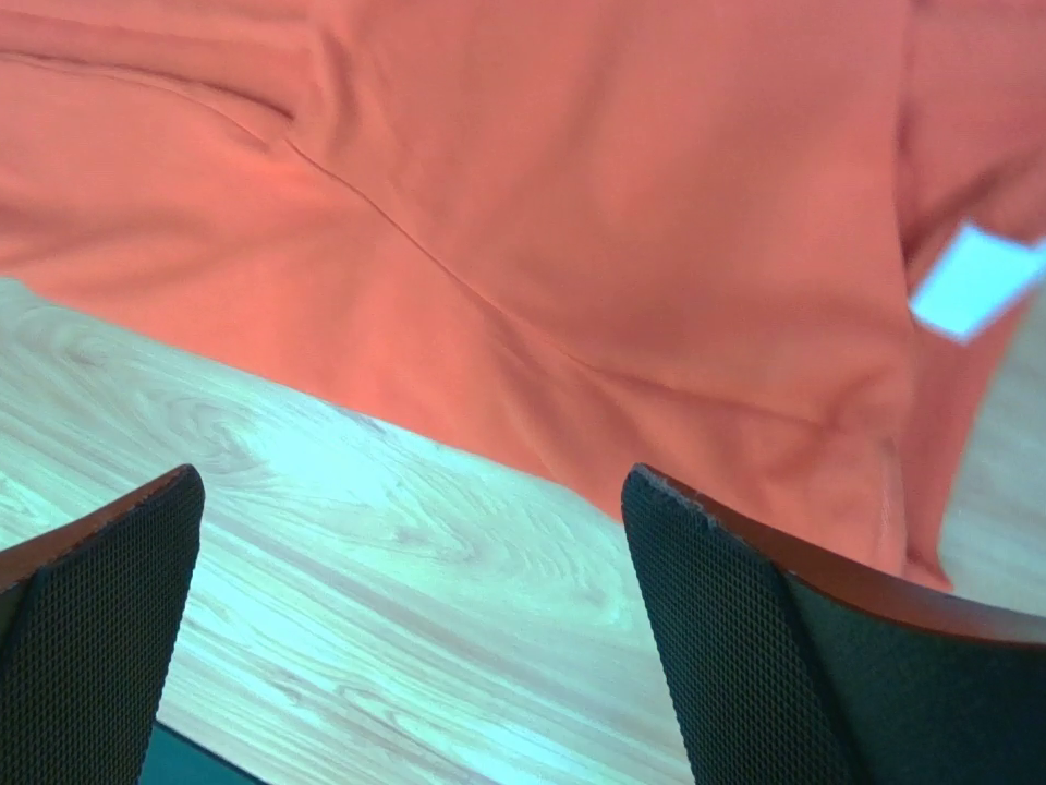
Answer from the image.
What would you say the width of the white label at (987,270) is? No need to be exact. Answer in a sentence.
That'd be about 24 mm.
